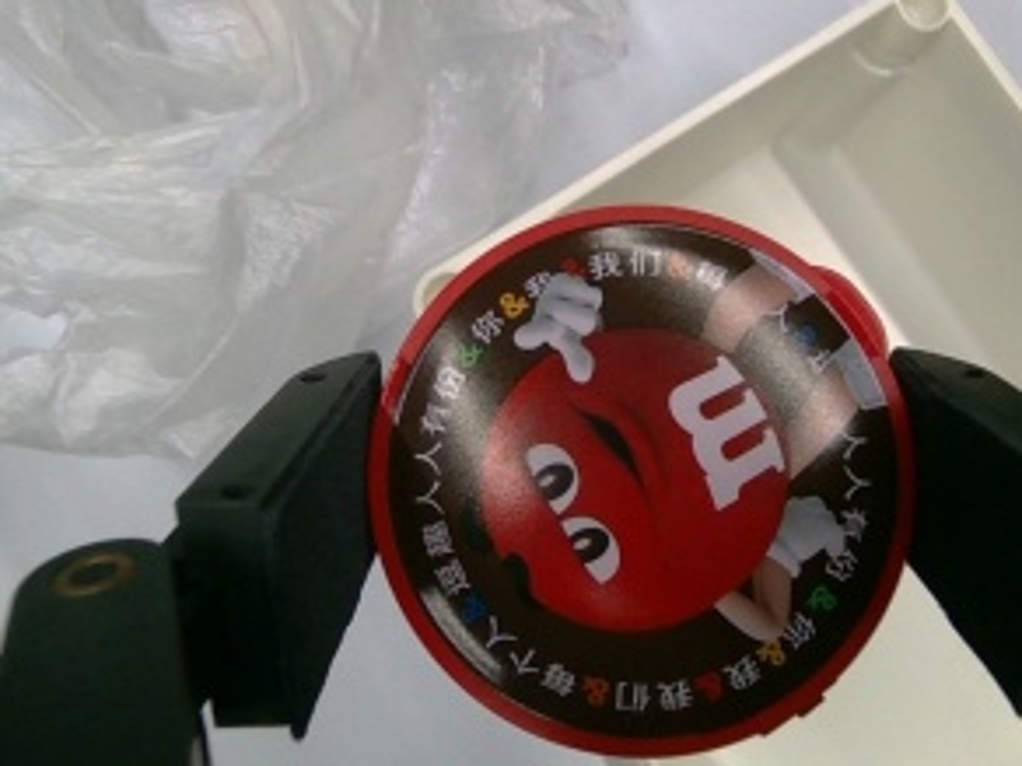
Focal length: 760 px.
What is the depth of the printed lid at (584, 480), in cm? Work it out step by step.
Real size: about 5.9 cm
Edge pixels: (372, 480), (908, 480)
Size in the image = 908 - 372 = 536 px
Distance = focal length * real size / size in the image = 760 * 5.9 / 536 = 8.4 cm
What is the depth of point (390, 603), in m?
0.27
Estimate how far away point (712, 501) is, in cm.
8.5
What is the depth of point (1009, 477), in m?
0.07
